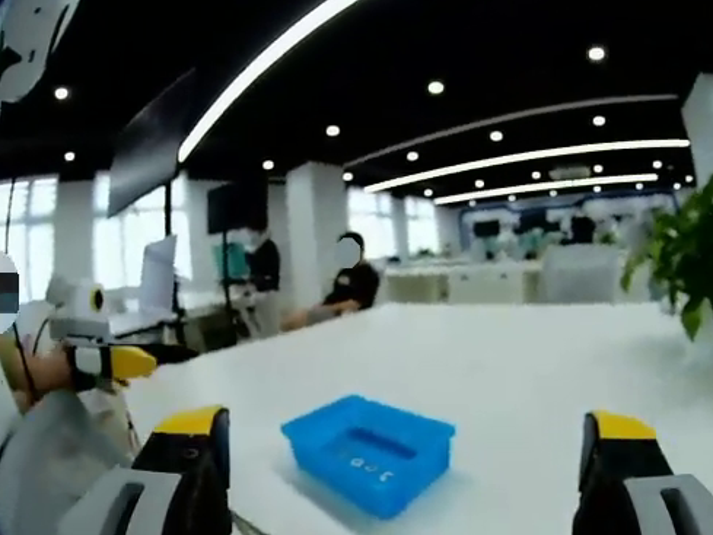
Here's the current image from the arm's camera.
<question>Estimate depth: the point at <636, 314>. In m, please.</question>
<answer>It's about 0.622 m away.</answer>
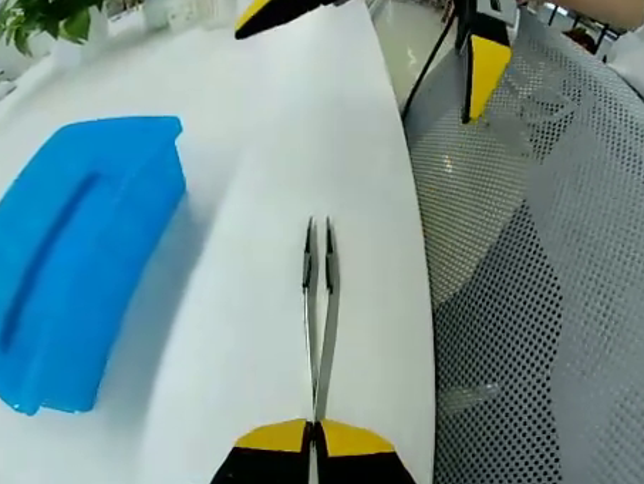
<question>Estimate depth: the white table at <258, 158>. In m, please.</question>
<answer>It's about 0.210 m away.</answer>
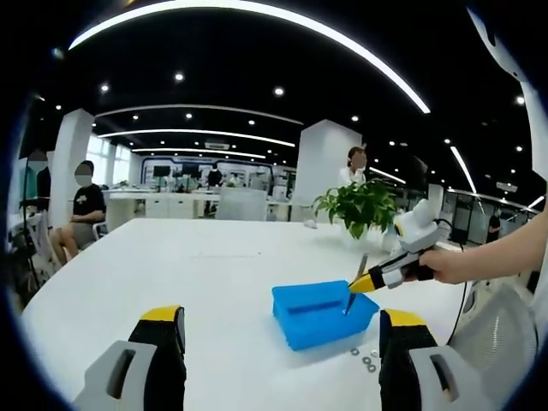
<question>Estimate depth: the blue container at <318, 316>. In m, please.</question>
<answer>It's about 0.312 m away.</answer>
